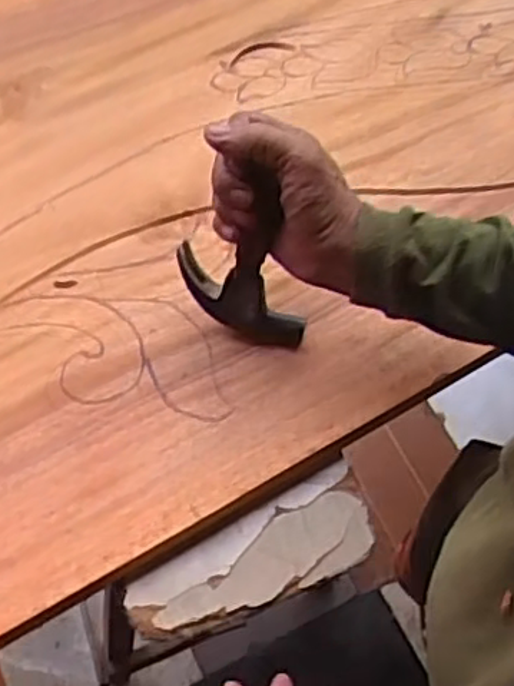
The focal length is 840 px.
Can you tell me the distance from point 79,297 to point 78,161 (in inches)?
5.69

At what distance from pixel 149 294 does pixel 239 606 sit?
0.855ft

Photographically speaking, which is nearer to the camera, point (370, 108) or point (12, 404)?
point (12, 404)

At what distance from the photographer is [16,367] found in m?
0.665

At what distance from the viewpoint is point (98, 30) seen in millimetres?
850

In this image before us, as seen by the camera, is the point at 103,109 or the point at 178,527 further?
the point at 103,109

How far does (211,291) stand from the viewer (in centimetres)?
65.7

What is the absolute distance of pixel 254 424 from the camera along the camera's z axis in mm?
635

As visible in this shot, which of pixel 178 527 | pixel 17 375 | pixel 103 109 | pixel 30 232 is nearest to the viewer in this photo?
pixel 178 527

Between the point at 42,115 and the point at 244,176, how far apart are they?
1.035 feet

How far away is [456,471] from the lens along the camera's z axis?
804 millimetres

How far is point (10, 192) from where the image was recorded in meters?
0.750

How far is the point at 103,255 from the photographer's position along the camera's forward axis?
0.718m

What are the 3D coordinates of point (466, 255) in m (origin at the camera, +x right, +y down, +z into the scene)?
(0.138, -0.057, 0.555)

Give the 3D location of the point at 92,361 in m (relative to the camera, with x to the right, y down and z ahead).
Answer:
(-0.129, 0.015, 0.667)

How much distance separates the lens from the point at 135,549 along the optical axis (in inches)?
23.33

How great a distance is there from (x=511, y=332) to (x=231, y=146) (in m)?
0.225

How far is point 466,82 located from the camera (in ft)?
2.616

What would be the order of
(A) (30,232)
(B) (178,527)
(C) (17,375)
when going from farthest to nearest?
(A) (30,232), (C) (17,375), (B) (178,527)

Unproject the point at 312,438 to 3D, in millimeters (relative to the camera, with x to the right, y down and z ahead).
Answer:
(42, 72, 624)

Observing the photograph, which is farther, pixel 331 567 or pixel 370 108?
pixel 370 108

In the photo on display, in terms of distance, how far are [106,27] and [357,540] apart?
55.8 cm

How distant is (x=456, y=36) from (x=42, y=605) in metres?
0.638
